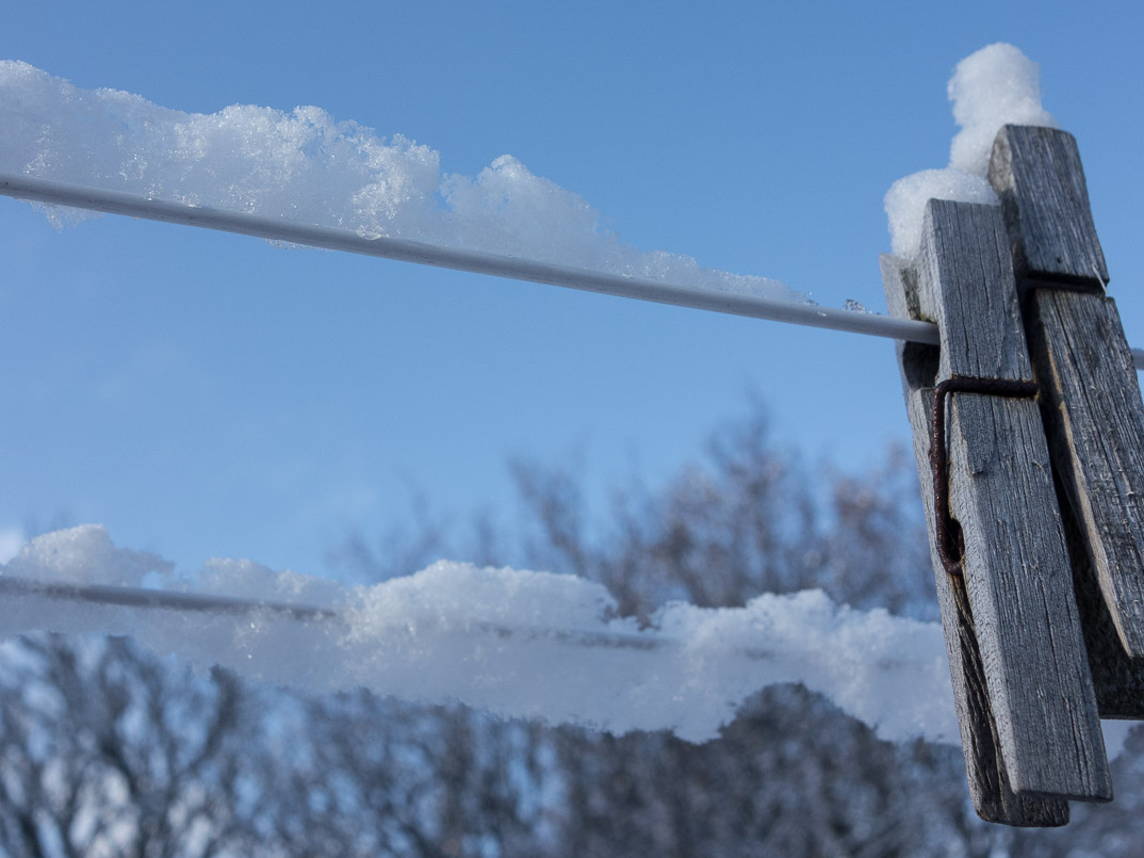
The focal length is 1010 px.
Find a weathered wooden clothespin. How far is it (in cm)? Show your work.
Location: (994, 528)
Endpoints: (941, 200), (1043, 823)
Apparent size = √((1043 - 941)² + (823 - 200)²) = 631 px
True size ≈ 7.2 cm
Depth = focal length × true size / apparent size = 1010 × 7.2 / 631 = 11.5 cm
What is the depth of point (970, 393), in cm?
12.1
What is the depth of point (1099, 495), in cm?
11.5
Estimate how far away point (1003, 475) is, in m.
0.116
